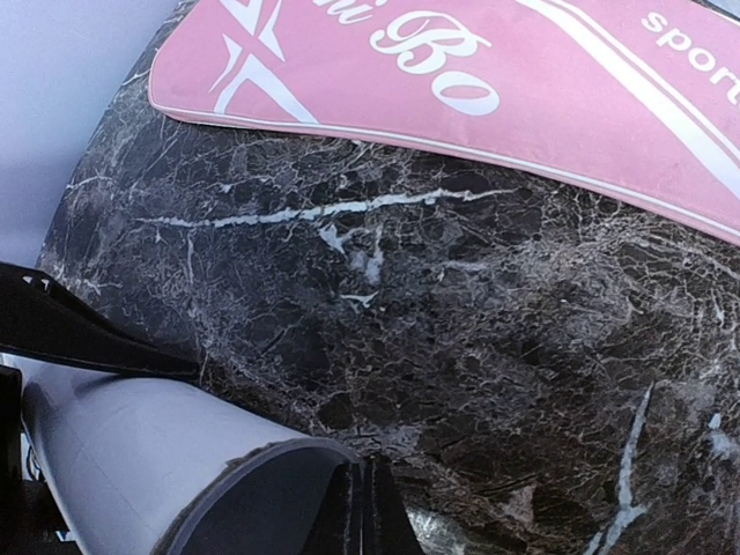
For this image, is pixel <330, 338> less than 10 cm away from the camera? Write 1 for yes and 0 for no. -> 0
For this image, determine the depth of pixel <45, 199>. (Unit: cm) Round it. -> Pixel <45, 199> sits about 42 cm away.
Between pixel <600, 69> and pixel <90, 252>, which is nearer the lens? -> Pixel <600, 69>, by the look of it.
